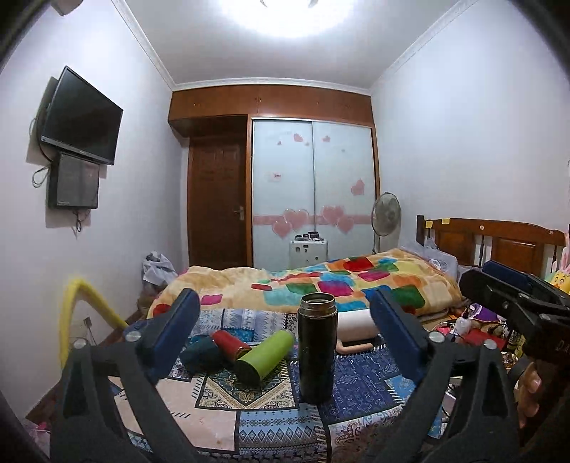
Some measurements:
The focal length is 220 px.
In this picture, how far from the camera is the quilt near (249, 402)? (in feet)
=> 1
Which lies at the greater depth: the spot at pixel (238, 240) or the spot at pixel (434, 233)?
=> spot at pixel (238, 240)
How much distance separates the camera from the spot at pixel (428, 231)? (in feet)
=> 5
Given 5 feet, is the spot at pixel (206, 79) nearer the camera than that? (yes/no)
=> No
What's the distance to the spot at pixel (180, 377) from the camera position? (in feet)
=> 1
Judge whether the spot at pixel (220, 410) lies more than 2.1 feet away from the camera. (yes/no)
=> No
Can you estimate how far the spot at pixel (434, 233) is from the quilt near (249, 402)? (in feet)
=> 6
